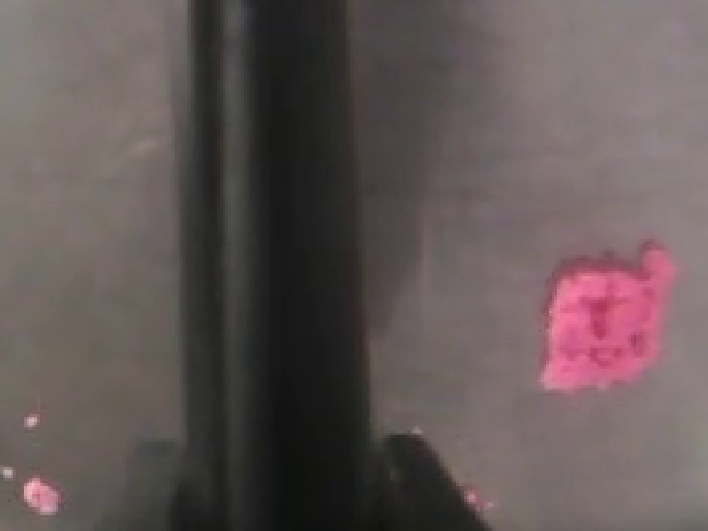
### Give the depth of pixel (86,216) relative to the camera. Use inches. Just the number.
5.5

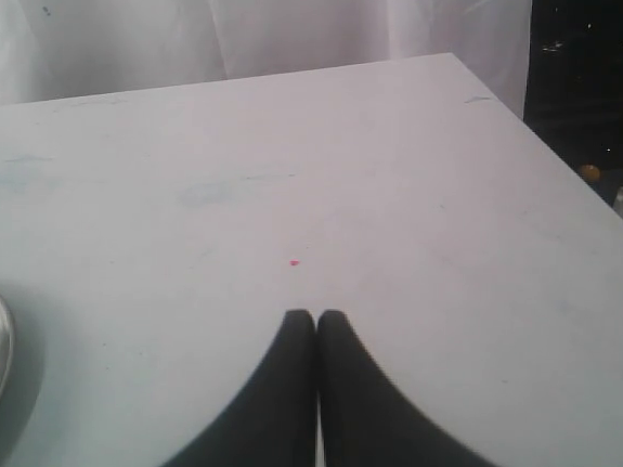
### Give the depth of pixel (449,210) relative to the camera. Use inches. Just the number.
17.8

